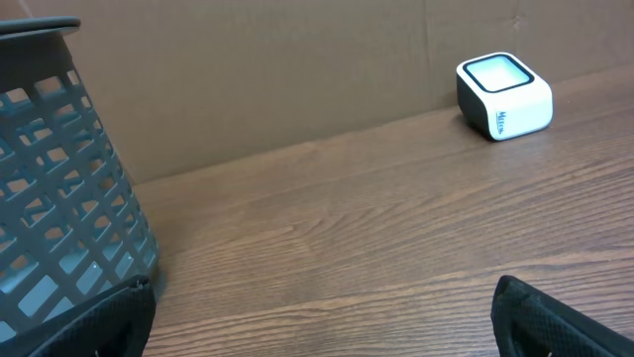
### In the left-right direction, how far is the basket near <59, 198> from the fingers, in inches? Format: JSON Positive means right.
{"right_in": -7.7}

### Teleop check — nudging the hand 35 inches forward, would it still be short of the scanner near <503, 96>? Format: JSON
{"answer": false}

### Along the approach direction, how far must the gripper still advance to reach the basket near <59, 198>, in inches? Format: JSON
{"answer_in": 5.5}

